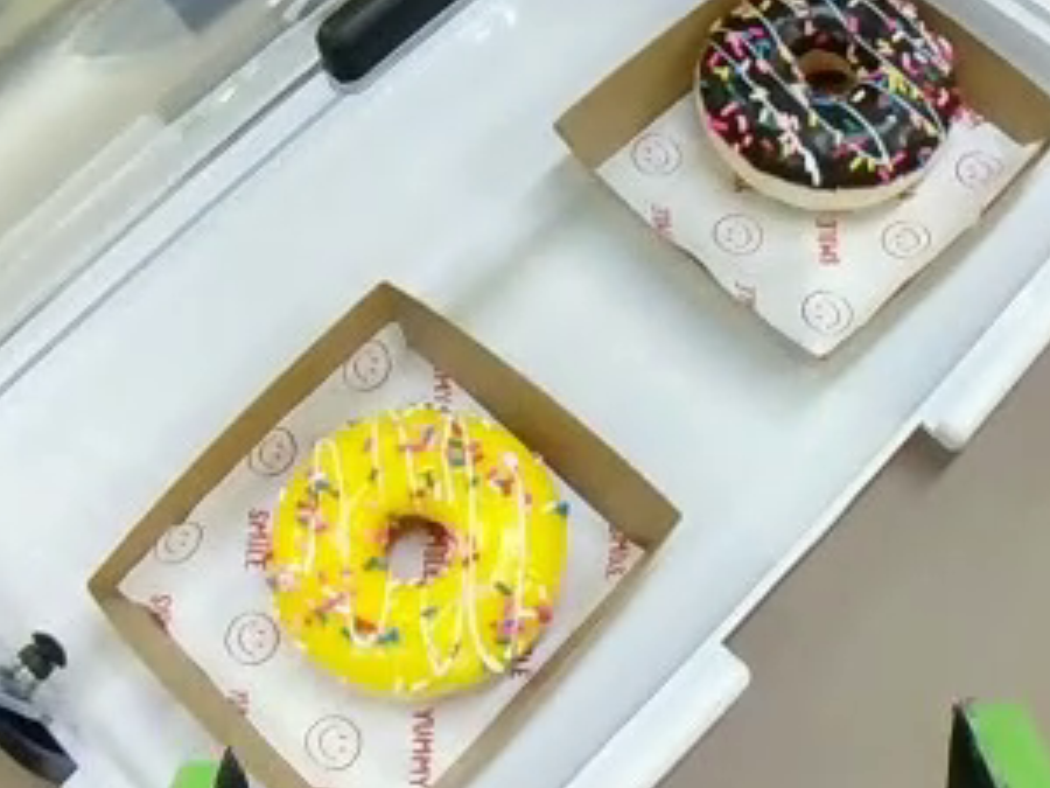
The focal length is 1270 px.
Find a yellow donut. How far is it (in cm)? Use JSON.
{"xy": [428, 635], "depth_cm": 36.8}
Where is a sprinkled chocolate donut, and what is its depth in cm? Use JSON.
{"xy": [827, 82], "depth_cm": 45.2}
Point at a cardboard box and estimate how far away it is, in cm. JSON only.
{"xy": [523, 408], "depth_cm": 40.9}
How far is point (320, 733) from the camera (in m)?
0.38
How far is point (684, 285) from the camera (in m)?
0.44
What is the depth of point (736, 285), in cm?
43.1
